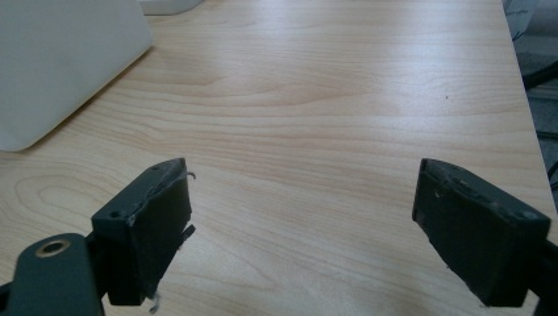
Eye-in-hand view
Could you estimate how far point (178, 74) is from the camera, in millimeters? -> 240
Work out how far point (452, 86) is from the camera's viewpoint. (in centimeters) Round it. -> 18
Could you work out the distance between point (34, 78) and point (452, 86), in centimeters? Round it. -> 27
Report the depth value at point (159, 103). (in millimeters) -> 214
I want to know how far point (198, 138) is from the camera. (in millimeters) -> 181
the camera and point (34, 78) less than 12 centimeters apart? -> No.
